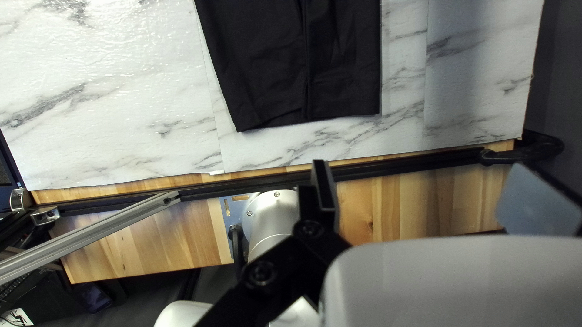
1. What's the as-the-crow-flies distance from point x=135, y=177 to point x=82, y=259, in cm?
Approx. 19.3 centimeters.
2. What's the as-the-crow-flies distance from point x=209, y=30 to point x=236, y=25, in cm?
Approx. 3.7 centimeters.
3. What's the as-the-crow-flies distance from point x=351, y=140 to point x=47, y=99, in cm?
Approx. 44.0 centimeters.
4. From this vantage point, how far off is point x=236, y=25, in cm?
Approx. 42.1 centimeters.
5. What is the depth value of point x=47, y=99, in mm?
Approx. 448 millimeters.
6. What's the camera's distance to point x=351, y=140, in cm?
Approx. 48.5 centimeters.
